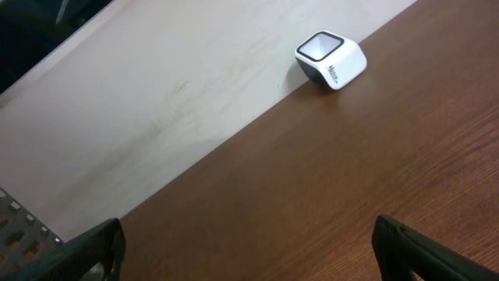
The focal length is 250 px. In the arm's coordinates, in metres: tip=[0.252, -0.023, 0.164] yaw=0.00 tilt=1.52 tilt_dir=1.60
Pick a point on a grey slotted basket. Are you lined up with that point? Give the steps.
Grey slotted basket: at (28, 240)
Going straight down, the gripper lands: below the picture
Error right in the picture ≈ -0.312 m
Error up in the picture ≈ 0.132 m
Picture right, in the arm's axes = (cos(yaw), sin(yaw)) = (cos(0.00), sin(0.00)) = (1.000, 0.000)
Picture up, in the arm's axes = (-sin(yaw), cos(yaw)) = (0.000, 1.000)
Move = error right · picture right + error up · picture up = -0.312 · (1.000, 0.000) + 0.132 · (0.000, 1.000) = (-0.312, 0.132) m
Goal = tip + move = (0.252, -0.023) + (-0.312, 0.132) = (-0.060, 0.109) m
Length of the move = √((-0.312)² + 0.132²) = 0.339 m
Lined up (within 0.02 m)? 0.339 ≥ 0.02, so no
